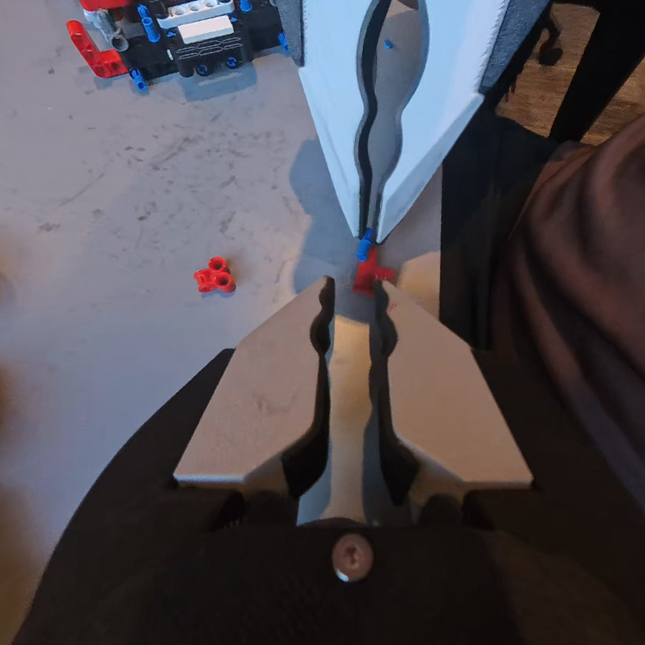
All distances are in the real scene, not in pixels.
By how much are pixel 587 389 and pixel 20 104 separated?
31.8 cm

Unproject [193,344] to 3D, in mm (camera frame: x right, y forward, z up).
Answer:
(-55, 159, -9)

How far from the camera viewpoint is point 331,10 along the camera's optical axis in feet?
0.344

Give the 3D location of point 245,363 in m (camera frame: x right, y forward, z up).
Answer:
(-0.019, 0.093, -0.010)

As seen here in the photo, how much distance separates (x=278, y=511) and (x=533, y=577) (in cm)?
3.9

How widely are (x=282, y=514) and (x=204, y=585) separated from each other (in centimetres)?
1.5

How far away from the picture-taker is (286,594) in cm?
4.8

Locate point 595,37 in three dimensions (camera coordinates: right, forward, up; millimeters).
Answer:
(251, 288, 262)

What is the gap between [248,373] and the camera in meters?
0.090

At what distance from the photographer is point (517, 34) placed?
9.2 centimetres

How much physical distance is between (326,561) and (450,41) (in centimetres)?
13.3

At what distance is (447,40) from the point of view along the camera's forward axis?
99mm

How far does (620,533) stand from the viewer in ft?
0.171

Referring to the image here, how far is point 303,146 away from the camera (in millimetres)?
183

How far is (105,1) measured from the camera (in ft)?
0.583

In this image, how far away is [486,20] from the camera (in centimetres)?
9.3

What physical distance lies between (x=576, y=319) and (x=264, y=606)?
0.609ft

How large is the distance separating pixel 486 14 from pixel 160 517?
0.144 m
